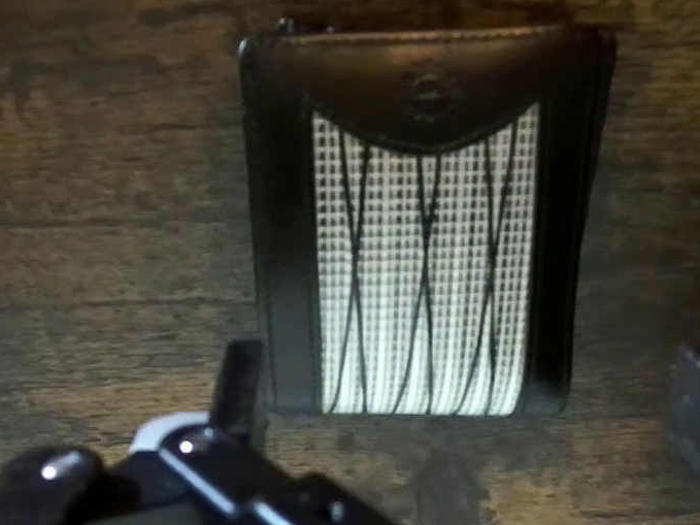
How far away from the viewer does the black wallet seen at (429,263) sit?
20.5cm
which is nearer, pixel (686,387) or pixel (432,485)
Pixel (686,387)
Along the viewing direction, how far away is pixel (96,199)?
22.6cm
Pixel (388,385) — depth?
21.8cm
